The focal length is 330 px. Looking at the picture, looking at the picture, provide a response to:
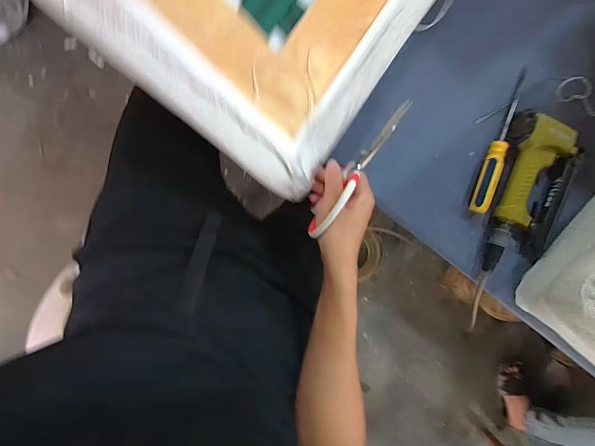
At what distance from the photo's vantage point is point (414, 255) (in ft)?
4.219

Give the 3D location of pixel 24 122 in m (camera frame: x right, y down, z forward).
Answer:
(-0.949, -0.348, 1.143)

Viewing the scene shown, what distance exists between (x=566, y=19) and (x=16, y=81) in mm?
1522

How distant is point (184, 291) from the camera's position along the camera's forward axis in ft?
1.275

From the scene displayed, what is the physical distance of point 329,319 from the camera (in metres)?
0.394

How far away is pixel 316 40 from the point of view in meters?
0.396

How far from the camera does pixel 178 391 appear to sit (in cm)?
32.3

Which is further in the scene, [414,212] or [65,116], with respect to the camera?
[65,116]

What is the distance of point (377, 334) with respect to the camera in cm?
131.7

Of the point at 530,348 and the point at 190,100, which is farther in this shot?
the point at 530,348

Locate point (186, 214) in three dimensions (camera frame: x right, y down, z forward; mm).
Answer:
(-157, -12, 465)

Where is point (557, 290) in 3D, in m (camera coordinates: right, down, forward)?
(0.345, 0.089, 0.437)

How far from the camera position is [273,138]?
40.5 cm

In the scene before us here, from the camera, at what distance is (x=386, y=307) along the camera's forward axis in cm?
131.0

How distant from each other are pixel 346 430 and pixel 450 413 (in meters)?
1.276

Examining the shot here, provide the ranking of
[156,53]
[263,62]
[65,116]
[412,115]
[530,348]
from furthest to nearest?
1. [530,348]
2. [65,116]
3. [412,115]
4. [263,62]
5. [156,53]

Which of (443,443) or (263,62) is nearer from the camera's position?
(263,62)

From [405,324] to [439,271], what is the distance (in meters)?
0.284

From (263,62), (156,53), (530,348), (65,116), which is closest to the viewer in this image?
(156,53)

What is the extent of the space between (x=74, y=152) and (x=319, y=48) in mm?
1165

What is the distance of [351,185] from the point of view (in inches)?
15.16

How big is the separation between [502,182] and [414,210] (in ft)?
0.473

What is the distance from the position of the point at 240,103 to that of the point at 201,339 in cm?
26.6
